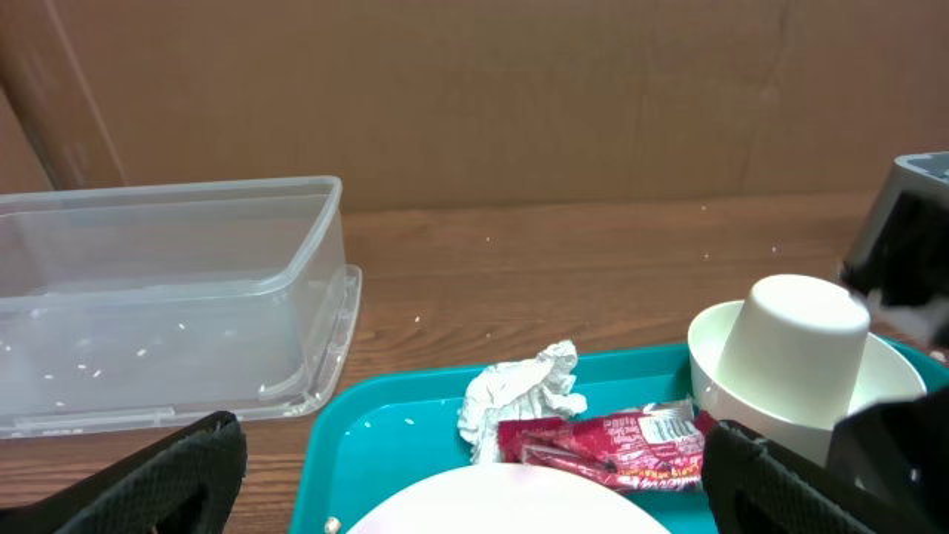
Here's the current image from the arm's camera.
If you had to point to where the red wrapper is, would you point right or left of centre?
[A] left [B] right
B
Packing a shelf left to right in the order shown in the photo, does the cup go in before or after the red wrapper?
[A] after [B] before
A
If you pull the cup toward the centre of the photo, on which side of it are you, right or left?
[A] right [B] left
B
